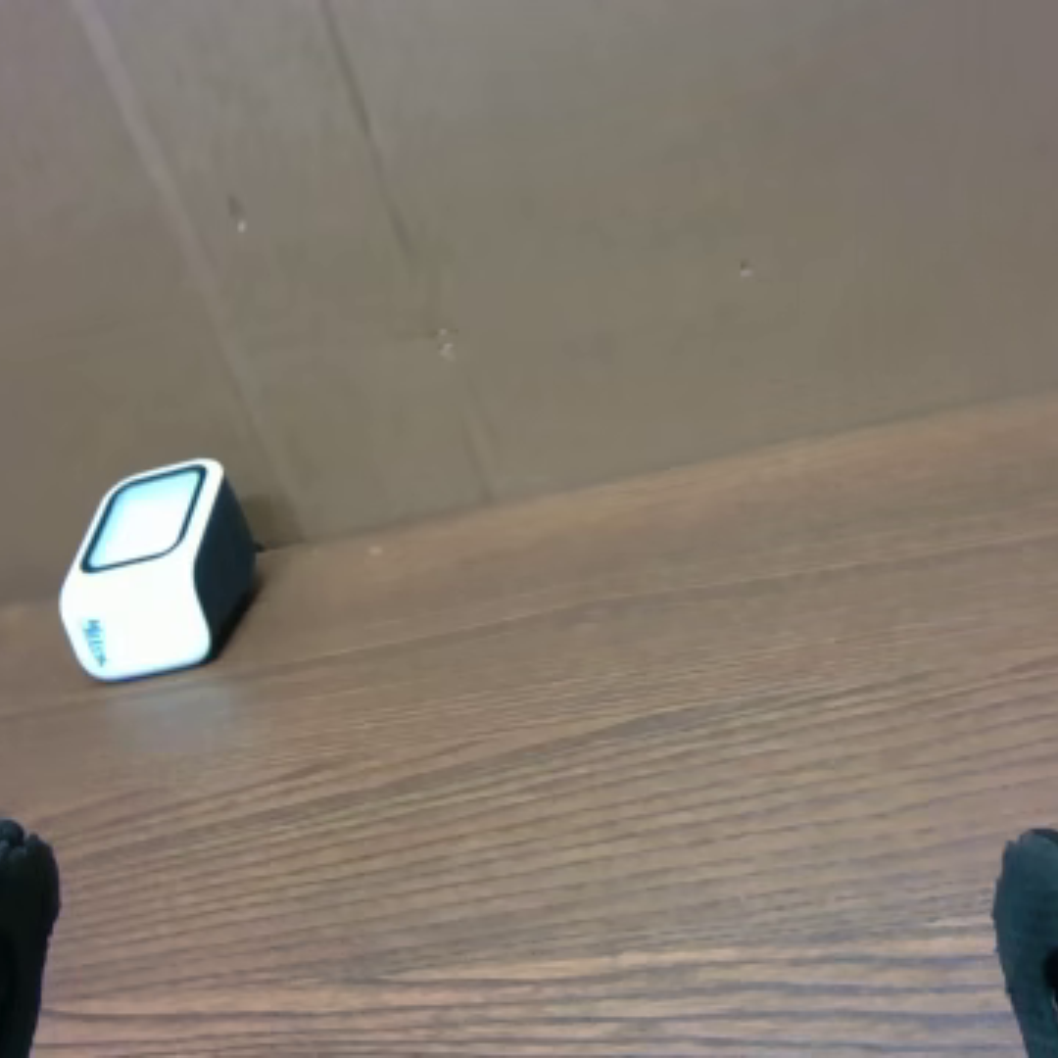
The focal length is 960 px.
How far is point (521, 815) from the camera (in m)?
0.375
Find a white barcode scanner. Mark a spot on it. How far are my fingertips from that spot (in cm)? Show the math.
Where the fingertips would meet: at (542, 874), depth ~ 9.5 cm
White barcode scanner: at (157, 586), depth ~ 54.7 cm
Forward = object depth - fingertip depth = 54.7 - 9.5 = 45.2 cm
Right of the fingertips ~ -22.2 cm
Down from the fingertips ~ 0.1 cm
Straight-line distance = sqrt(forward**2 + right**2 + down**2) = sqrt(45.2**2 + (-22.2)**2 + 0.1**2) = 50.4 cm
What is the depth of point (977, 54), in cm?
50.0
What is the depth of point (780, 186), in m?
0.544
